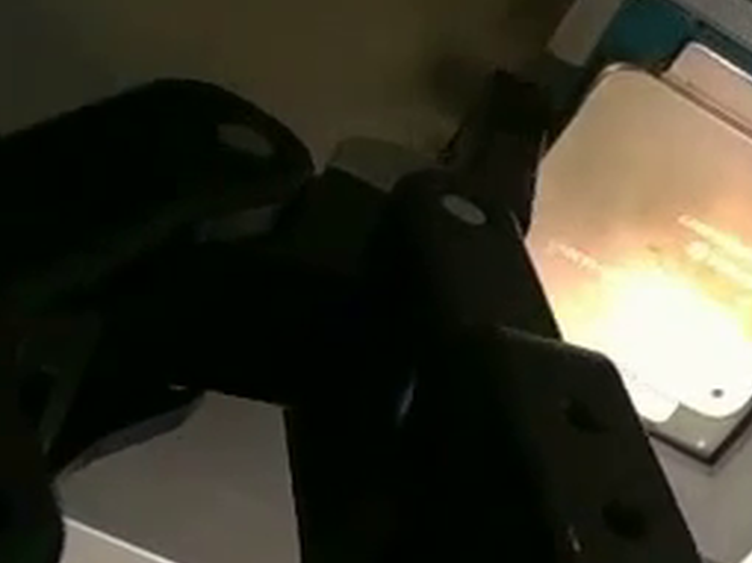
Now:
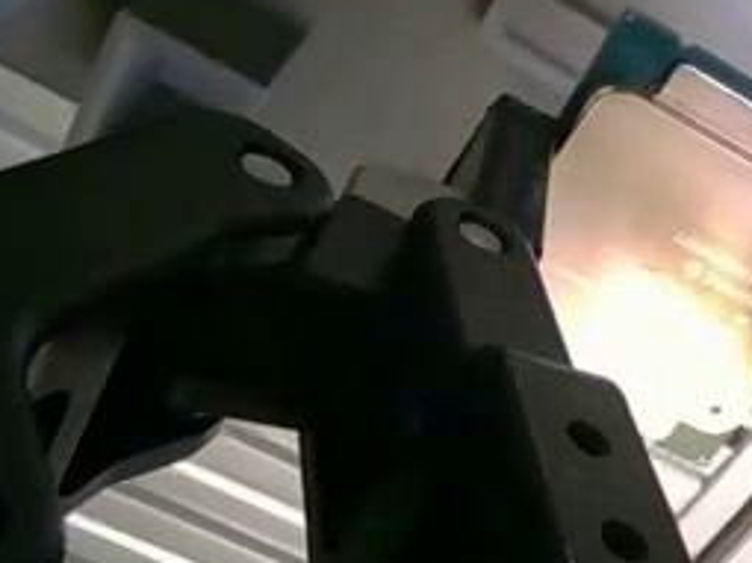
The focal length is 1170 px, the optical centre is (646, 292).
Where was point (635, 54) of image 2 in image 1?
moved
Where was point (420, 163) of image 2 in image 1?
hidden
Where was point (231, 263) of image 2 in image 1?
on the gripper
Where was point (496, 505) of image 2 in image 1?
on the gripper
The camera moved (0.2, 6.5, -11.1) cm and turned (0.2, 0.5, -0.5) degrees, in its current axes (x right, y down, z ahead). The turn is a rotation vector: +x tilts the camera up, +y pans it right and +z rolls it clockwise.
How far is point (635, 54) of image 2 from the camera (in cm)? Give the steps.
Same point in image 1: it moved, so can't triangulate
Estimated depth ≈ 13.3 cm
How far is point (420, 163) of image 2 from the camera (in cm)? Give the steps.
Same point in image 1: hidden, so can't triangulate
Estimated depth ≈ 29.7 cm
